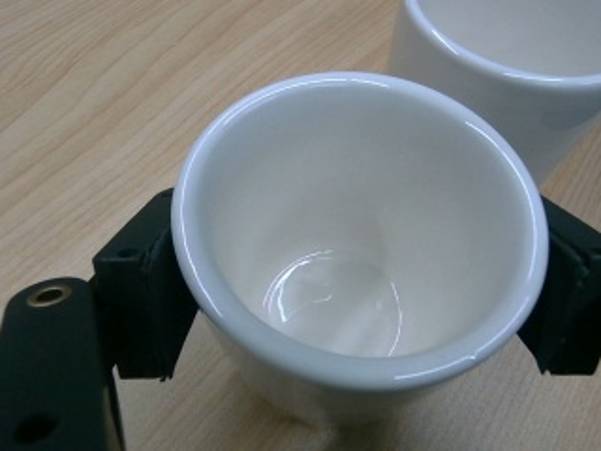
Query: nearer the camera? pixel [128, 248] or pixel [305, 32]
Result: pixel [128, 248]
Query: How do pixel [541, 412] and pixel [513, 96] compare, which is closer to the camera?
Result: pixel [513, 96]
Query: Measure pixel [128, 248] to pixel [541, 412], straight line.
Result: 122 mm
Query: Please verify whether the lens is less than 80 mm from pixel [190, 109].
Result: no
Query: Looking at this photo, what's the depth of pixel [573, 128]?
Result: 100 mm
Query: In this picture, how far from the camera is pixel [570, 132]?
Result: 101 mm
